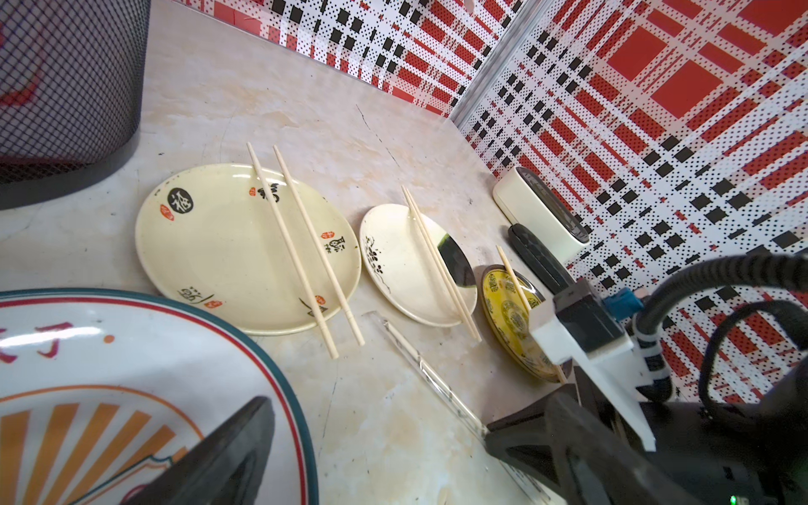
### The large cream plate near 127,372 and the yellow dish near 506,316, which one is more close to the robot fingers?
the large cream plate

